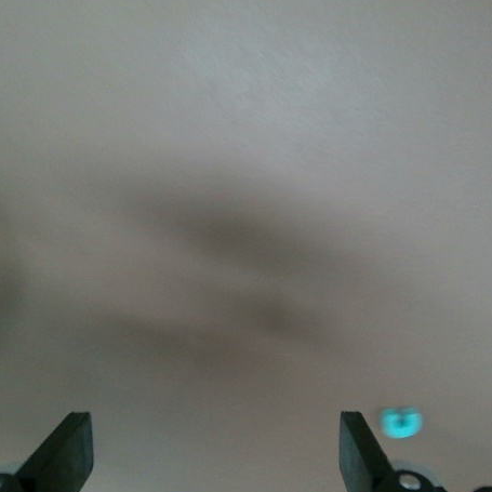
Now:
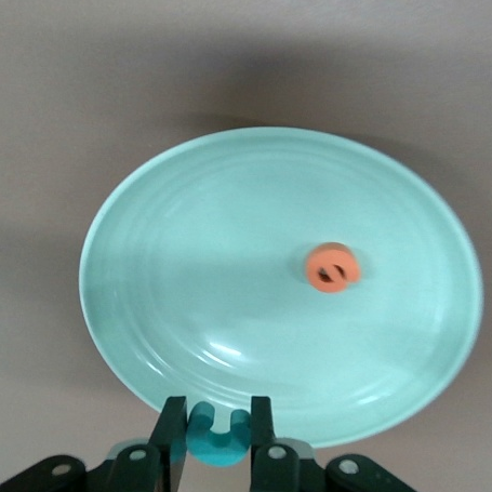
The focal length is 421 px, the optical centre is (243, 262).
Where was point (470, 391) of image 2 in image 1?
[4, 366]
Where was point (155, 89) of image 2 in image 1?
out of view
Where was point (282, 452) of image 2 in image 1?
on the gripper
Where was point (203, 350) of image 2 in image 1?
out of view
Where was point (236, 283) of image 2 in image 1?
out of view
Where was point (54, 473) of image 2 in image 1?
on the gripper
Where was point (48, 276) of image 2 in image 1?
out of view
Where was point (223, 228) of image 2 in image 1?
out of view
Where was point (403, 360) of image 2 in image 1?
out of view
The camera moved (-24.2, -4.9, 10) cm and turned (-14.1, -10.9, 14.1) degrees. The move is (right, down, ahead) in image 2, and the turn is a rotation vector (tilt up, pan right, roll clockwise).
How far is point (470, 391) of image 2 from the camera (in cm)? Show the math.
In image 1: (4, 366)
Lens distortion: small
With the camera's turn undone = (4, 366) rotated by (14.1, 10.9, -14.1) degrees = (123, 296)
Disparity in x = 123 - 470 = -347 px
Pixels from centre = 123 - 243 = -120 px
Depth = (focal length * move right - pixels from centre * move ahead) / disparity = (421 * (-24.2) - (-120) * 10) / (-347) = (-10188.2 - (-1200)) / (-347) = -8988.2 / (-347) = 25.9 cm
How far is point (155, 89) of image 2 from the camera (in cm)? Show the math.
In image 1: out of view, so can't triangulate
Estimated depth ≈ 18.1 cm
